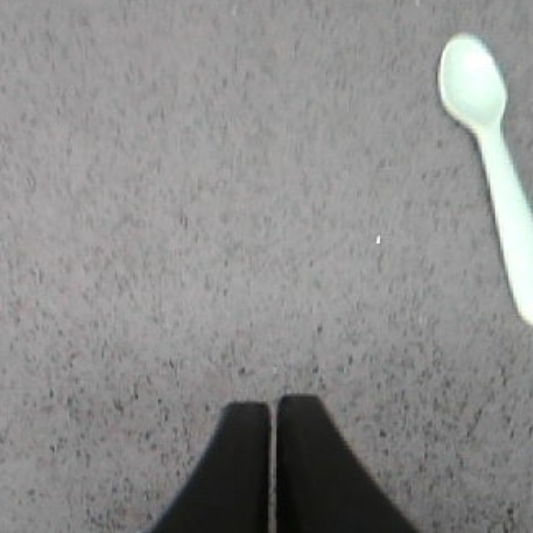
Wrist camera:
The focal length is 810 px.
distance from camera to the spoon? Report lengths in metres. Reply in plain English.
The distance between the lens and the spoon is 0.416 metres.
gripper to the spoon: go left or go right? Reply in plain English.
The lateral correction needed for the spoon is to the right.
